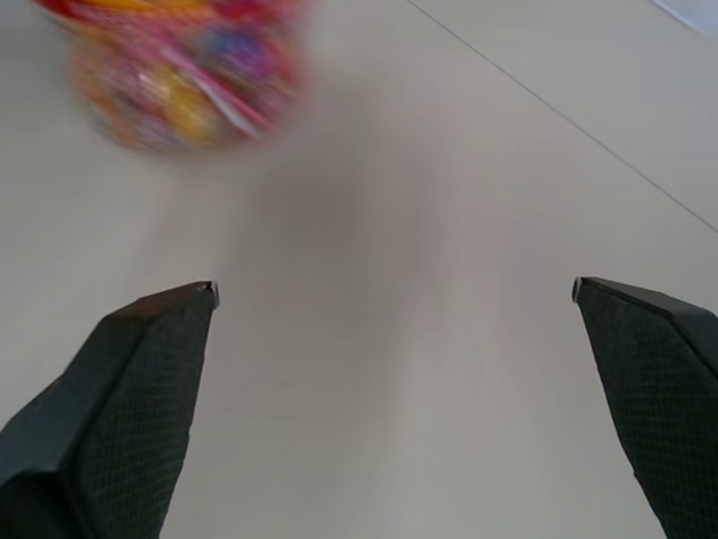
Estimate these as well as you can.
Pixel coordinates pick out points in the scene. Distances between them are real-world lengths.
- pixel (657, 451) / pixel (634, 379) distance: 0.011 m.
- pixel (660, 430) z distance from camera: 0.074 m.
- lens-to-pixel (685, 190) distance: 0.295 m.
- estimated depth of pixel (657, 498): 0.074 m.
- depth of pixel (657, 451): 0.074 m.
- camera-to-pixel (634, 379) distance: 0.081 m.
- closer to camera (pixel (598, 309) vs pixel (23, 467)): Pixel (23, 467).
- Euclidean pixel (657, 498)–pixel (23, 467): 0.081 m.
